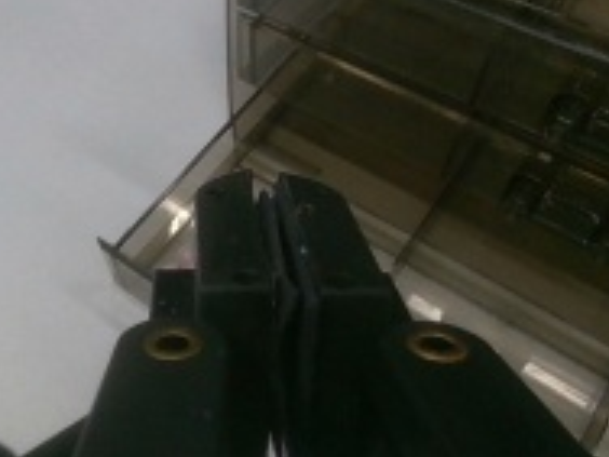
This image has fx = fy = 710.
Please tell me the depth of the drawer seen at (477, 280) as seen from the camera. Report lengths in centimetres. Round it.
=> 25
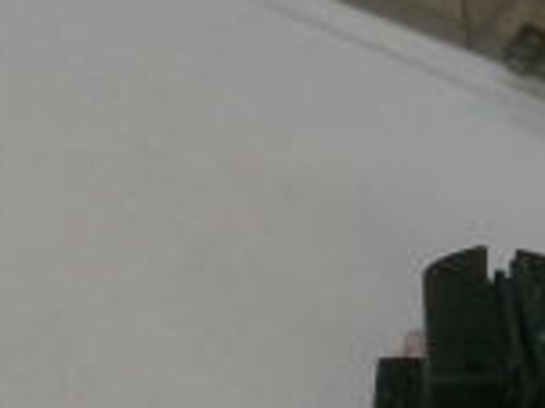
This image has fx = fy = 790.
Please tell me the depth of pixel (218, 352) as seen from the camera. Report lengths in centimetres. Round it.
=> 19
